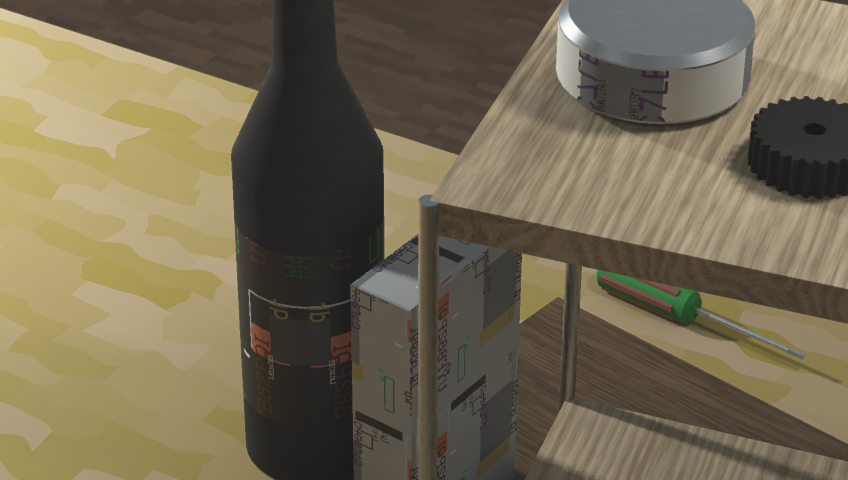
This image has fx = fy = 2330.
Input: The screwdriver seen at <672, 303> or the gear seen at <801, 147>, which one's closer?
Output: gear
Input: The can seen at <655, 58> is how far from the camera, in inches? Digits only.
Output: 38.4
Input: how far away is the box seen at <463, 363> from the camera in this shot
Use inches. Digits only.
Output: 45.1
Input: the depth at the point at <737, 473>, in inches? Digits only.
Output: 48.0
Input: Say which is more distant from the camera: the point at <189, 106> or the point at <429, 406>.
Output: point at <189, 106>
